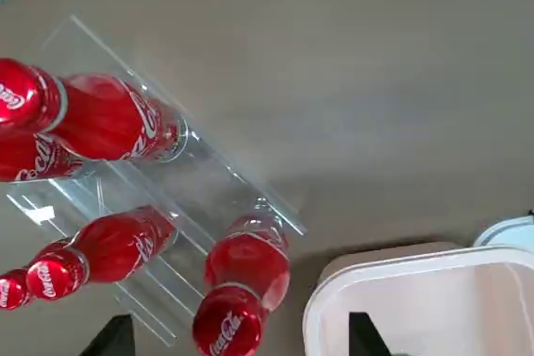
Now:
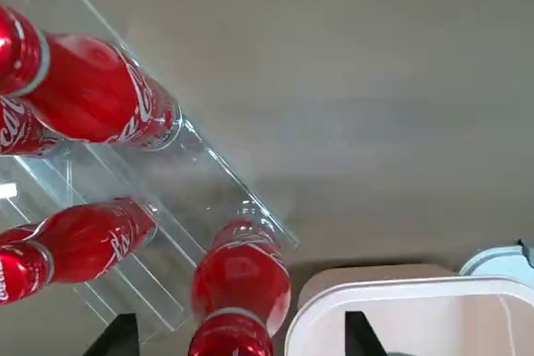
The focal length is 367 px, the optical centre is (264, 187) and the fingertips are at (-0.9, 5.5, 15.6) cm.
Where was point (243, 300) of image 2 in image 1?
[241, 278]
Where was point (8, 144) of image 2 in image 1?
[42, 169]
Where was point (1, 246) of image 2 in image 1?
[46, 254]
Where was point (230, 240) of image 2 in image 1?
[234, 231]
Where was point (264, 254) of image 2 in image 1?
[262, 240]
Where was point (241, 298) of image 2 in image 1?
[240, 276]
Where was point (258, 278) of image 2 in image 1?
[256, 260]
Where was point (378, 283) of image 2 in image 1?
[386, 261]
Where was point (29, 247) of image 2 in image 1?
[68, 253]
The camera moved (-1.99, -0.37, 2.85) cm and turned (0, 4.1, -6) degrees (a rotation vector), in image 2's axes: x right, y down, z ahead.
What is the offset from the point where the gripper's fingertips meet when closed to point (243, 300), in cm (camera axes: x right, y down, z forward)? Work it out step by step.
Match in image 1: (241, 278)
Lens distortion: small
Corrected for the turn = (241, 278) rotated by (0, -4.1, 6) degrees = (205, 274)
Disparity in x = 205 - 243 = -38 px
Pixels from centre = 205 - 264 = -59 px
Depth = (focal length · move right - pixels from centre · move ahead) / disparity = (367 · (-1.99) - (-59) · 2.85) / (-38) = (-730.33 - (-168.15)) / (-38) = -562.18 / (-38) = 14.8 cm
Right of the camera = (x - centre x) · depth / focal length = (243 - 264) · 14.8 / 367 = -0.8 cm
Down from the camera = (y - centre y) · depth / focal length = (300 - 187) · 14.8 / 367 = 4.6 cm
From the fingertips = (right, down, depth) - fingertips = (-0.8, 4.6, 14.8) - (-0.9, 5.5, 15.6) = (0.1, -0.9, -0.8) cm
Between the fingers? yes
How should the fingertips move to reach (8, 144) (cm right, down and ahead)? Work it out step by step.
Match in image 1: (42, 169)
Lens distortion: small
Corrected for the turn = (42, 169) rotated by (0, -4.1, 6) degrees = (8, 143)
Disparity in y = 143 - 144 = -1 px, too small to triangulate
Depth ≈ 25.9 cm
Right of the camera ≈ -18.3 cm
Down from the camera ≈ -3.1 cm
From the fingertips = (right, down, depth) - fingertips = (-18.3, -3.1, 25.9) - (-0.9, 5.5, 15.6) = (-17.4, -8.6, 10.3) cm
Between the fingers? no
